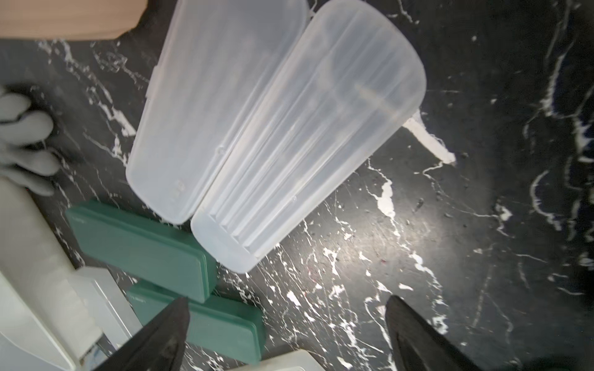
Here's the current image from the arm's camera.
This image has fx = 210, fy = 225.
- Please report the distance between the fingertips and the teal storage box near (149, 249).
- I estimate 19.9 centimeters.
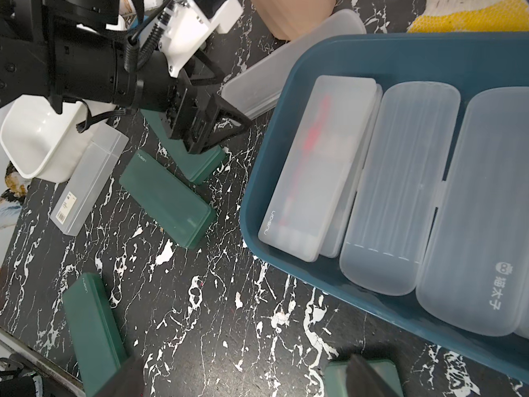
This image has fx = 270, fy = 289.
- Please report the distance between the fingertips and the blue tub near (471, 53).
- I estimate 33.5 centimeters.
